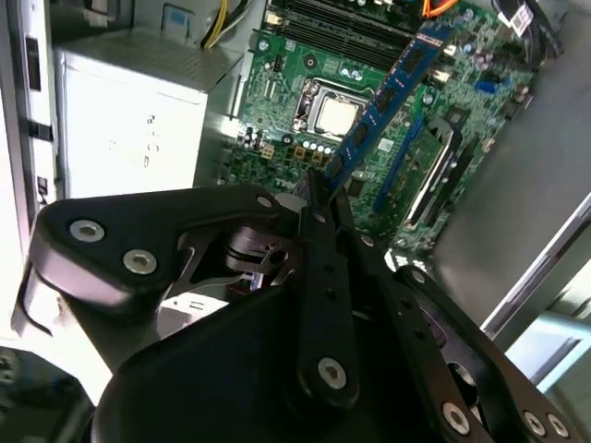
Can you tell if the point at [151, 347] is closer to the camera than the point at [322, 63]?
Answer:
yes
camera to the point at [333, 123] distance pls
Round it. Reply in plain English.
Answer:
From where the picture was taken, the point at [333, 123] is about 34 cm away.
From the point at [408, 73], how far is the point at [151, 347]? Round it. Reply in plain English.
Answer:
The distance of the point at [408, 73] from the point at [151, 347] is about 13 cm.
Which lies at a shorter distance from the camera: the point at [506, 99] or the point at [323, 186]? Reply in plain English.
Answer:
The nearer to the camera, of the point at [506, 99] and the point at [323, 186], is the point at [323, 186].
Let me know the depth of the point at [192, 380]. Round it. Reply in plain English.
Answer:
The point at [192, 380] appears at a camera distance of 6 cm.
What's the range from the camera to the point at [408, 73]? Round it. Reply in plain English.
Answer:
In camera coordinates, the point at [408, 73] has a depth of 14 cm.
